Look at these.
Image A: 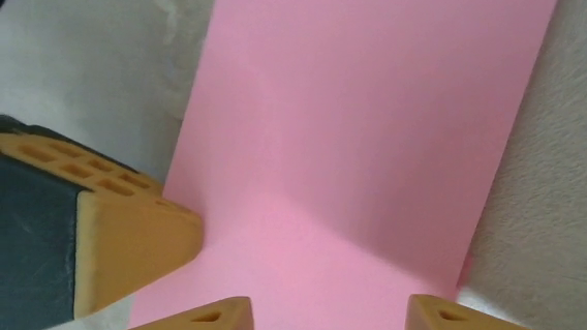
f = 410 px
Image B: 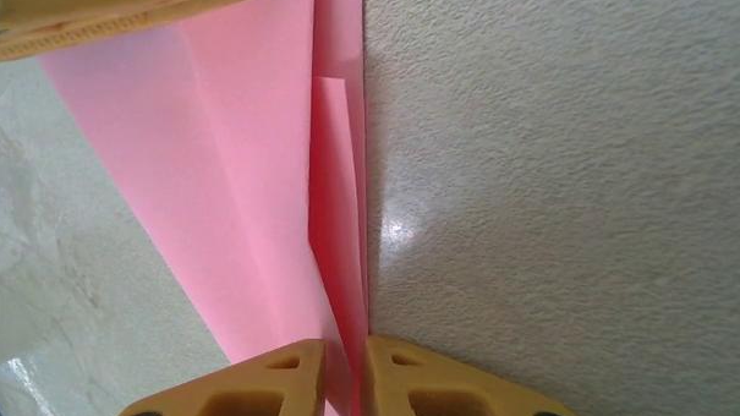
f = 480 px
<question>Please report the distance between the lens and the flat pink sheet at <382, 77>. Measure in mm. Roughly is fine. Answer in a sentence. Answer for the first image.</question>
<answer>The distance from the camera to the flat pink sheet at <382, 77> is 105 millimetres.</answer>
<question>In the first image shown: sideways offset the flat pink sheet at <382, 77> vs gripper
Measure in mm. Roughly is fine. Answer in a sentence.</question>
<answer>Measured sideways from the fingers, the position of the flat pink sheet at <382, 77> is 13 millimetres to the right.</answer>
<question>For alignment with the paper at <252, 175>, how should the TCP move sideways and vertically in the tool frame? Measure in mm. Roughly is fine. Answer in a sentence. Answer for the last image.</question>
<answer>Aiming the tool tip at the paper at <252, 175> without moving forward requires 20 millimetres to the left and 29 millimetres up.</answer>
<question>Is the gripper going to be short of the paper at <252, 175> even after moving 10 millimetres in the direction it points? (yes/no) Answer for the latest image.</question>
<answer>Yes</answer>
